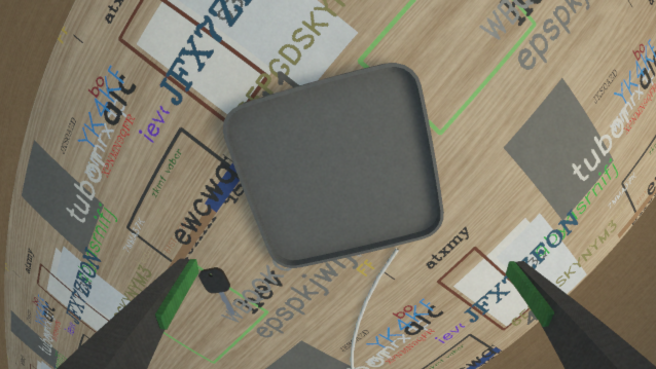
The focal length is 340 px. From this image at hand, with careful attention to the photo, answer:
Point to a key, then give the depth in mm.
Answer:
(217, 285), 261 mm

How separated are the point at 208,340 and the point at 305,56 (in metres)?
0.269

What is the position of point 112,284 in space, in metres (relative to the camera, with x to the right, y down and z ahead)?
(-0.207, 0.096, 0.272)

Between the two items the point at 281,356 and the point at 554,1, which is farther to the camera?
the point at 281,356

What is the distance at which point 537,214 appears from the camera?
9.26 inches

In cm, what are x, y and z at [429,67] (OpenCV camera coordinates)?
(6.4, -7.4, 19.9)

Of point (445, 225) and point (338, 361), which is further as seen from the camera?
point (338, 361)

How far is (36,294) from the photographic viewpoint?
0.290 meters

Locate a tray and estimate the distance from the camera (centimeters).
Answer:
[338, 165], 22.2 centimeters

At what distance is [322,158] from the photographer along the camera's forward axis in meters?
0.220

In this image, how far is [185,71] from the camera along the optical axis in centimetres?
20.3

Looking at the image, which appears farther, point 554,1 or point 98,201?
point 98,201

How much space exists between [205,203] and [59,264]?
0.670 feet

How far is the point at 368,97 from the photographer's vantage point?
0.205 m

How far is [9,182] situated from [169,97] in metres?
1.736

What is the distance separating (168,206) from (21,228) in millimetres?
208

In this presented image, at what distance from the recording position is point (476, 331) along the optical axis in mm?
281

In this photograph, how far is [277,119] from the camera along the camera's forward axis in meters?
0.211

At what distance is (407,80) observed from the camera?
0.200 meters
